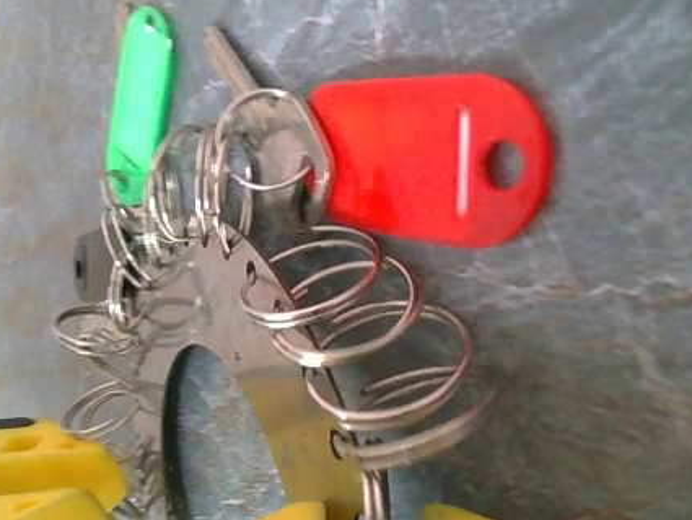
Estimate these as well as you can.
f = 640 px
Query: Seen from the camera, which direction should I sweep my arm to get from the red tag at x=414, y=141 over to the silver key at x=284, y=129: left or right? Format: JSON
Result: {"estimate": "left"}
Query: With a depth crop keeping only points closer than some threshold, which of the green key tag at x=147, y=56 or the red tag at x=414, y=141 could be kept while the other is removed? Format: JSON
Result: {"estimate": "the red tag"}
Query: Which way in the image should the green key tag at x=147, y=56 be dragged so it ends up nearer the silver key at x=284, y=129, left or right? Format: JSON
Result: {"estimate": "right"}
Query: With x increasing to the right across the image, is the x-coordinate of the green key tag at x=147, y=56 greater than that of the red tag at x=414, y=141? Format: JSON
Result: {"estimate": "no"}
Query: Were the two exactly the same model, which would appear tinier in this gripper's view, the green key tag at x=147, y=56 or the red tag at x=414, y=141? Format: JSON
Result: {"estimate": "the green key tag"}
